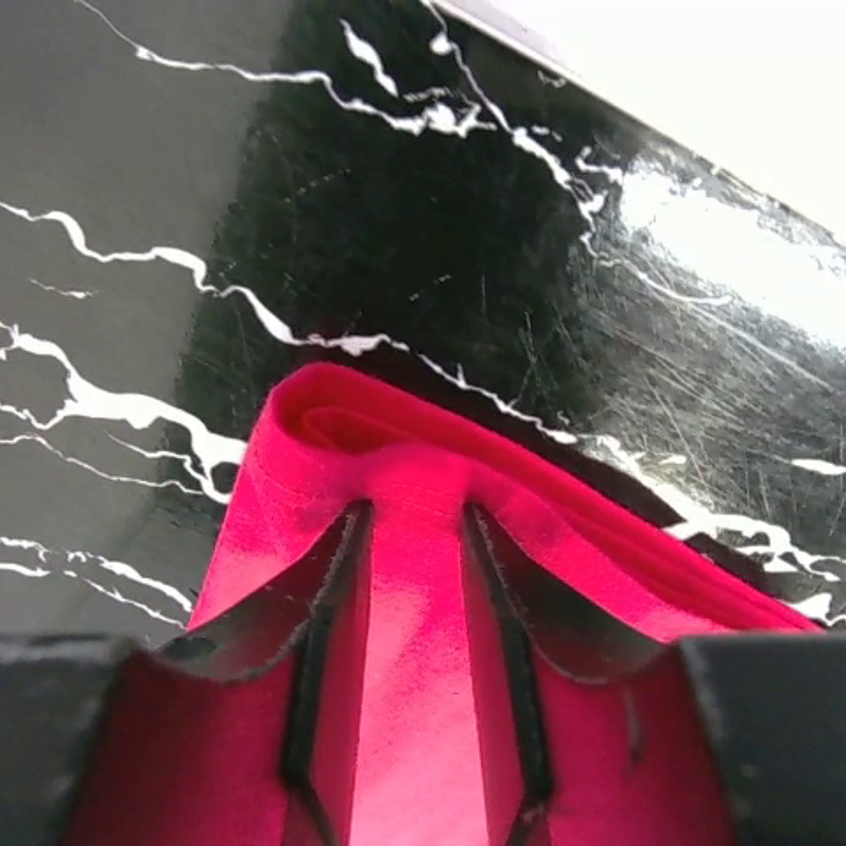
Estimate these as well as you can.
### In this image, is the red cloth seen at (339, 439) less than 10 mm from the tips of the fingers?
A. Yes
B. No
B. No

